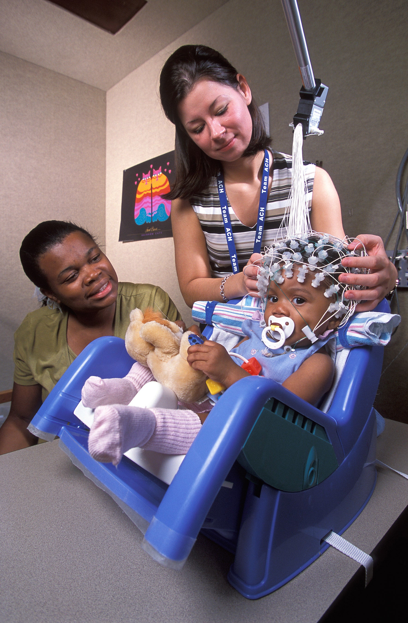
[request] Could you estimate how far the baby at (x=265, y=341) is from the camera? Answer in a sentence.
[reply] Along the camera's viewing axis, the baby at (x=265, y=341) is 34.4 inches out.
[request] How far would I have to move to get from the blue plastic infant seat at (x=240, y=468) to the pink baby sock at (x=140, y=430) in a straight line? Answer in a sentence.
[reply] Between the blue plastic infant seat at (x=240, y=468) and the pink baby sock at (x=140, y=430), the distance is 6.2 inches.
[request] Of the blue plastic infant seat at (x=240, y=468) and the tan plush toy at (x=164, y=353), which has the smaller depth? Answer in a sentence.
[reply] Of the blue plastic infant seat at (x=240, y=468) and the tan plush toy at (x=164, y=353), the one in front from the camera's view is the blue plastic infant seat.
[request] Tell me if the pink baby sock at (x=140, y=430) is nearer to the camera than 50 inches.
[reply] Yep
